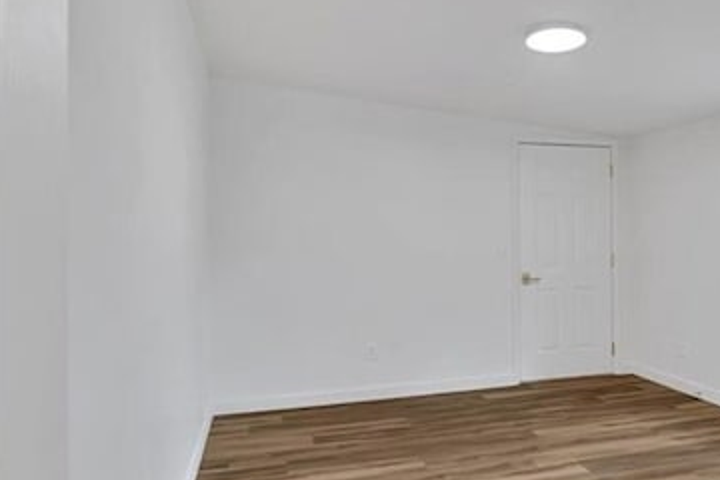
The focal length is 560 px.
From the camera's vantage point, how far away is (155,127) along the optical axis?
199 cm

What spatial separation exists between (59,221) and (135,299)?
1114mm

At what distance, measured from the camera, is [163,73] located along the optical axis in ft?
7.05

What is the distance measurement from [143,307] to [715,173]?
12.7ft

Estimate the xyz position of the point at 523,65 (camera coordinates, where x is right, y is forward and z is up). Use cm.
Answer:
(94, 314, 100)

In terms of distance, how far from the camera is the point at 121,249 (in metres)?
1.50

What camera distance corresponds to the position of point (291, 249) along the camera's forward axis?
4236mm

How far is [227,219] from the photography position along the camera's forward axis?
417cm

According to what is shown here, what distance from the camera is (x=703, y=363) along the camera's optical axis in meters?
3.89

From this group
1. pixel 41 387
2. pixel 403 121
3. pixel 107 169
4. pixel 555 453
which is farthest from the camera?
pixel 403 121

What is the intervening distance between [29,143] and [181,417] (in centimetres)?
239

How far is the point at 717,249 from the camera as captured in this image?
12.4ft

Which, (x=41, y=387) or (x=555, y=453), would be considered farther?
(x=555, y=453)

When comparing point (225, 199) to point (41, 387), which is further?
point (225, 199)

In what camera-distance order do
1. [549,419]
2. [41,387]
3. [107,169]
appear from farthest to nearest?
1. [549,419]
2. [107,169]
3. [41,387]

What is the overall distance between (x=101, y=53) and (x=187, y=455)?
218cm

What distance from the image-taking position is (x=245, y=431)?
3.74m

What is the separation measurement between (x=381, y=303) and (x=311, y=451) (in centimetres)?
133

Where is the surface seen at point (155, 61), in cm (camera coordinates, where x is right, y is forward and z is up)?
(-66, 199, 59)

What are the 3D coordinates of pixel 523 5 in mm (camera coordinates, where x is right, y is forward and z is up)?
(713, 2374, 1012)

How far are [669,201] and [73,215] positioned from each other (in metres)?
4.37

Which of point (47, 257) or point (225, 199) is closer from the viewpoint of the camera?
point (47, 257)

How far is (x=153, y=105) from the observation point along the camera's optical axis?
1952 millimetres
